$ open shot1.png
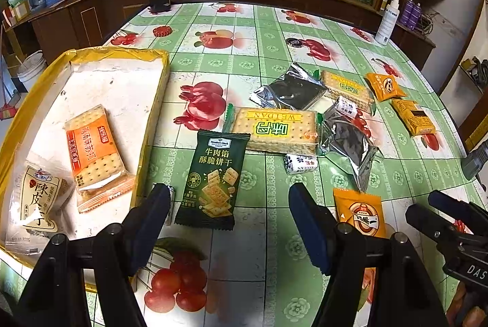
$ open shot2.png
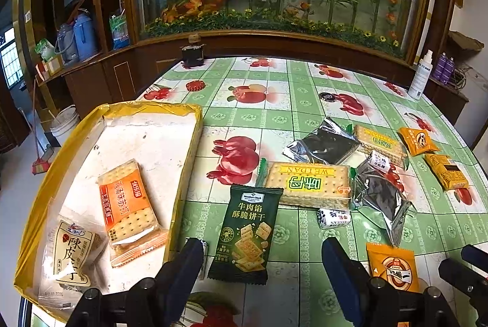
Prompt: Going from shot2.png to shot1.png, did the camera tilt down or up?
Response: down

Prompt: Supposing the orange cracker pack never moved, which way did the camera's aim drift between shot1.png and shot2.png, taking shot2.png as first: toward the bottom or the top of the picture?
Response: the bottom

